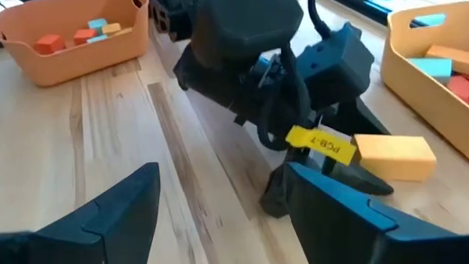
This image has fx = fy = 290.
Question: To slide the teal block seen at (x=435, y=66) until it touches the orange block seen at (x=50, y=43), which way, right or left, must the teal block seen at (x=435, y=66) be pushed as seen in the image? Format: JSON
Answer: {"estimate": "left"}

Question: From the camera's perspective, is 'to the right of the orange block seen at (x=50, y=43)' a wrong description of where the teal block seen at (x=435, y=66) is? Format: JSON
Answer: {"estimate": "no"}

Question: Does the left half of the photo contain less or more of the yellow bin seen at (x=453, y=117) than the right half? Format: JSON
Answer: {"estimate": "less"}

